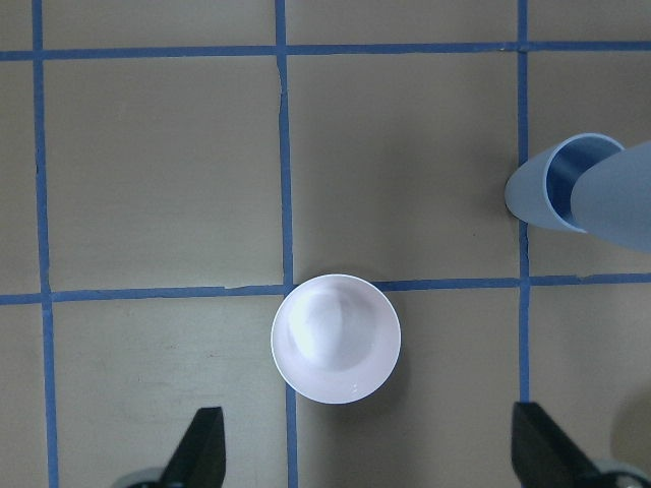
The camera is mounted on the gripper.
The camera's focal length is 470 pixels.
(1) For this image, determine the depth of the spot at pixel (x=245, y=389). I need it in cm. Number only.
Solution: 47.7
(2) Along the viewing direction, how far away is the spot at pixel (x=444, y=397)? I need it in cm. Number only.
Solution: 48.3
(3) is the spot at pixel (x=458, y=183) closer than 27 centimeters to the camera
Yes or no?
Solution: no
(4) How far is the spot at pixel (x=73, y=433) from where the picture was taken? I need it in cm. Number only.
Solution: 47.3
